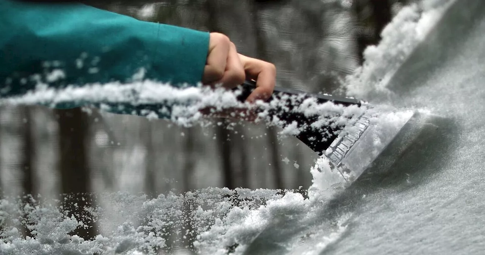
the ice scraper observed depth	0.64m.
